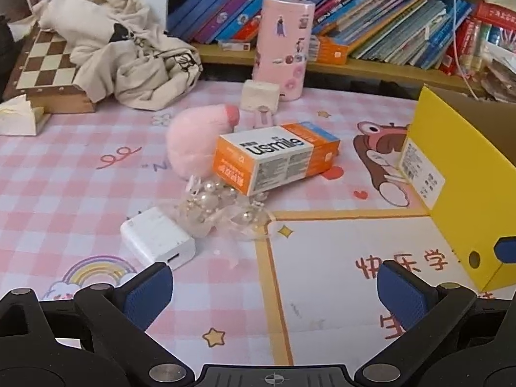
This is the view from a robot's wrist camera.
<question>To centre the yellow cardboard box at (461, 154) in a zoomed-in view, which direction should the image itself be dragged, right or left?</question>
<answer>Left</answer>
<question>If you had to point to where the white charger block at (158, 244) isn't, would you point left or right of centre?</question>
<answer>Right</answer>
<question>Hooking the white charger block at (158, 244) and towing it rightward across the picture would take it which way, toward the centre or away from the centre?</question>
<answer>Toward the centre</answer>
